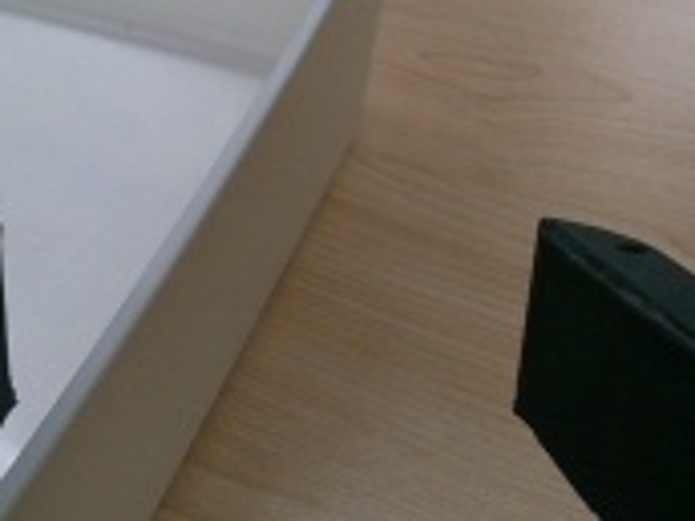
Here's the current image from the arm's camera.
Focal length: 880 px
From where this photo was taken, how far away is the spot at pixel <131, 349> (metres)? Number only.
0.110
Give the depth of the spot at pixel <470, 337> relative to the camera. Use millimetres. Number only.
216
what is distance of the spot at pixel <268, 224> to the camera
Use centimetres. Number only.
17.0
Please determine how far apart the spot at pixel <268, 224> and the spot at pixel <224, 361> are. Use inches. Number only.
1.4
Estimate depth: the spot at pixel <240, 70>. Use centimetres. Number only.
26.8
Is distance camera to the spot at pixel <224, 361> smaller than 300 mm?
Yes
